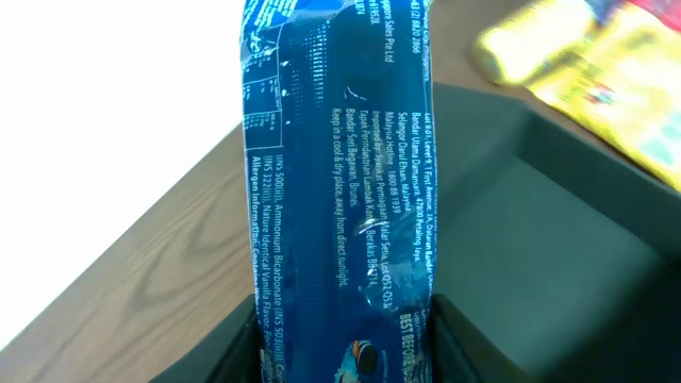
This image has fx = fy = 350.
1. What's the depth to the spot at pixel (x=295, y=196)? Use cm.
approx. 7.3 cm
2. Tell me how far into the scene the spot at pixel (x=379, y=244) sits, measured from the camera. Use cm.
approx. 7.2 cm
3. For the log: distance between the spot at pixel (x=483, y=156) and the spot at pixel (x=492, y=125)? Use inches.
approx. 1.1 in
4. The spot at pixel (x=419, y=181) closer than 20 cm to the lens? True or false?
true
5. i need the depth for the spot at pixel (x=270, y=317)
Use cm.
approx. 7.4 cm
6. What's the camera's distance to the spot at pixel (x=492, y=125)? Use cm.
approx. 27.5 cm
